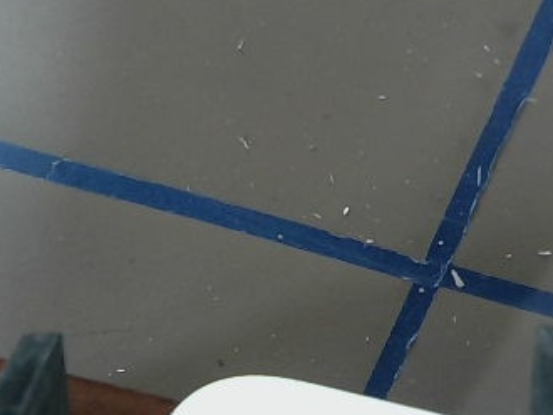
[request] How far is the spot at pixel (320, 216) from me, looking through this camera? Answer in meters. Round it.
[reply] Approximately 0.28 m.
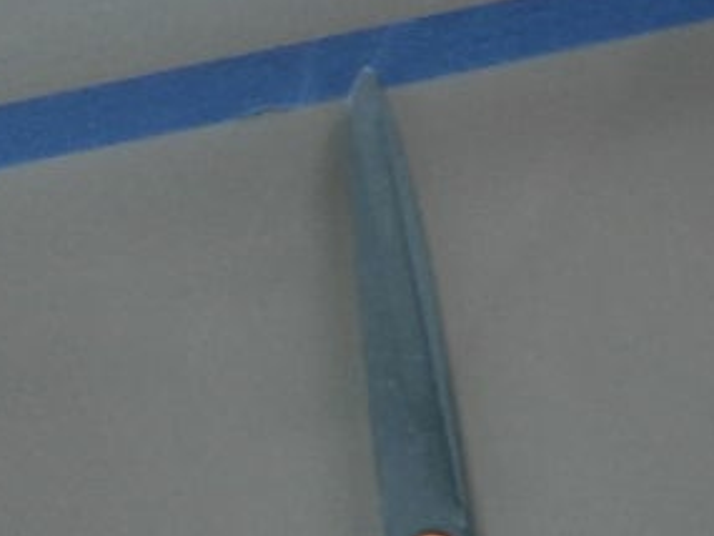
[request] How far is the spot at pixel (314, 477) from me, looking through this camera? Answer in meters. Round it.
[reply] Approximately 0.20 m.
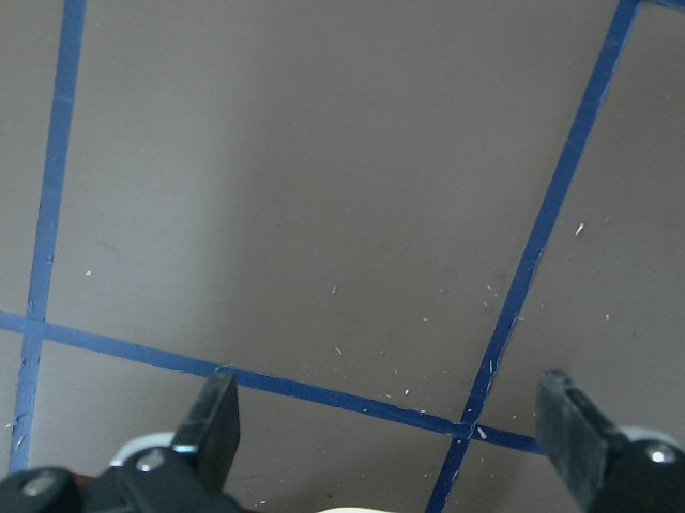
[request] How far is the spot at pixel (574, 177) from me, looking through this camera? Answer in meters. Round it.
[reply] Approximately 0.24 m.
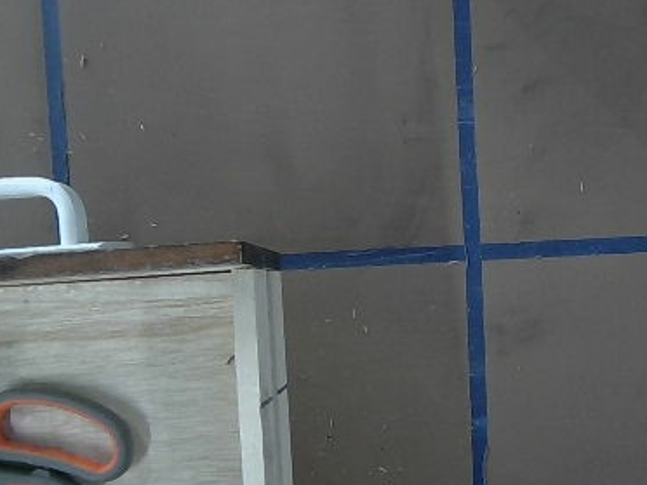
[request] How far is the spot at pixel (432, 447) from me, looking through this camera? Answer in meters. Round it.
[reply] Approximately 0.48 m.
